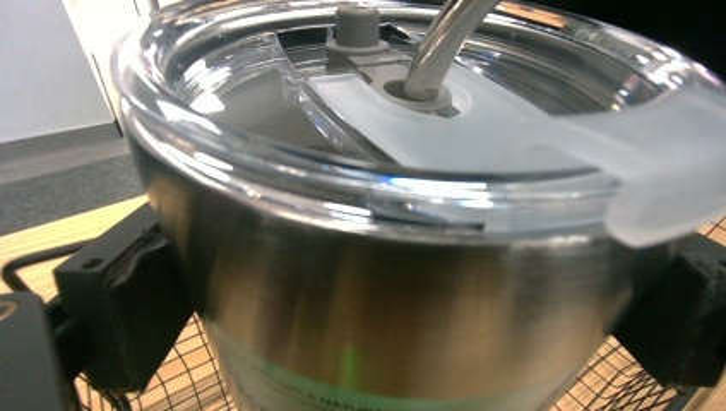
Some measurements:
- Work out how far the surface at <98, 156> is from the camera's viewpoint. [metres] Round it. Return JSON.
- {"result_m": 1.4}
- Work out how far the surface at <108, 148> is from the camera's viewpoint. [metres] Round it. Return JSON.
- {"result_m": 1.5}
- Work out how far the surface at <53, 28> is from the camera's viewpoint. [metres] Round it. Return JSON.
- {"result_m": 1.2}
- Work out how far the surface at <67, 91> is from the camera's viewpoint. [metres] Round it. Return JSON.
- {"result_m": 1.4}
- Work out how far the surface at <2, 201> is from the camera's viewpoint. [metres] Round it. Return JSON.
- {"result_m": 1.2}
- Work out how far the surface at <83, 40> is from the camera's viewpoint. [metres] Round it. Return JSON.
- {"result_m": 1.3}
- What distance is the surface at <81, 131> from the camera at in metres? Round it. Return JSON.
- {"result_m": 1.5}
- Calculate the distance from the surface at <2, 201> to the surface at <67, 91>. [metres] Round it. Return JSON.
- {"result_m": 0.4}
